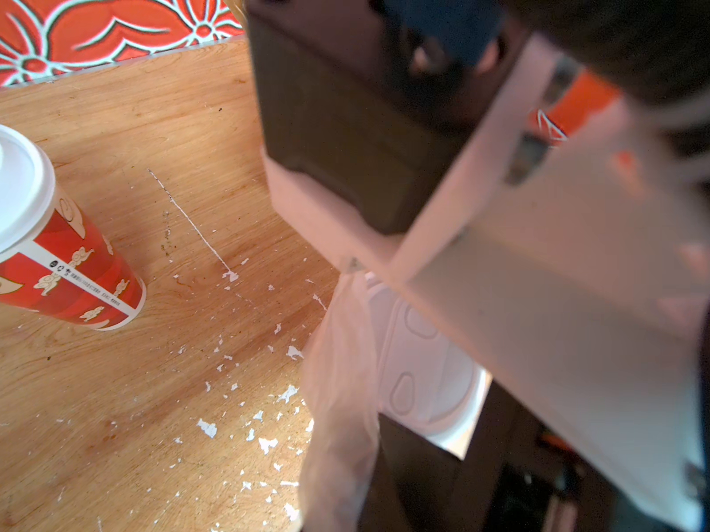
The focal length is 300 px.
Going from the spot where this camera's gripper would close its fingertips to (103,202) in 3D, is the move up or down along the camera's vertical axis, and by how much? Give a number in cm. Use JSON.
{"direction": "up", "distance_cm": 11.6}

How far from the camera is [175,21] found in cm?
42.9

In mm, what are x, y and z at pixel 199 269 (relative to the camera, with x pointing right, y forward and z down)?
(-173, 332, 3)

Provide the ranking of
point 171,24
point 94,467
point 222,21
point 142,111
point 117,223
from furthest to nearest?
point 222,21
point 171,24
point 142,111
point 117,223
point 94,467

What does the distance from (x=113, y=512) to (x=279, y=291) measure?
0.215 m

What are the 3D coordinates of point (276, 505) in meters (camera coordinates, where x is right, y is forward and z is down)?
(-0.068, 0.266, 0.195)

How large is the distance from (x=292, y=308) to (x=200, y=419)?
0.418 ft

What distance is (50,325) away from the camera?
0.935ft

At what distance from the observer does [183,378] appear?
0.289 metres

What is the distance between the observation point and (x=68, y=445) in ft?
0.835

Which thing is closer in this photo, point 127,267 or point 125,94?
point 127,267

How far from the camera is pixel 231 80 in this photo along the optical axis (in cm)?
45.4

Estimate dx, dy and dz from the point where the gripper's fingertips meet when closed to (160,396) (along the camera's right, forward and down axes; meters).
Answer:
(-0.181, 0.184, 0.066)

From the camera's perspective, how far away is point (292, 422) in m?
0.292

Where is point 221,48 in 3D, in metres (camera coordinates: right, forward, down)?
(-0.218, 0.477, -0.334)

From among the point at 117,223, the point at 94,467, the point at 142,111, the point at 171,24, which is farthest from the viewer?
the point at 171,24

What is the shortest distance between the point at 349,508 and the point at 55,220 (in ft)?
0.722

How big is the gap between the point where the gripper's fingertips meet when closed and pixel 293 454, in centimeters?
22.7

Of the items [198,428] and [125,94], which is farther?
[125,94]

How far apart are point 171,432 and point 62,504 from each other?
0.082m

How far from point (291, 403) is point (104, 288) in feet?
0.612

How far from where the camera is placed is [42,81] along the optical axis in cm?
38.8

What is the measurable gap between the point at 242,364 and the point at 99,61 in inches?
17.89

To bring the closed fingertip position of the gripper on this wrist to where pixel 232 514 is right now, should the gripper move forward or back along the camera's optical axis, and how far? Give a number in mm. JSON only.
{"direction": "forward", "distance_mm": 161}

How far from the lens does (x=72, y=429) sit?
0.259m

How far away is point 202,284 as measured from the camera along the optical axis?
326mm
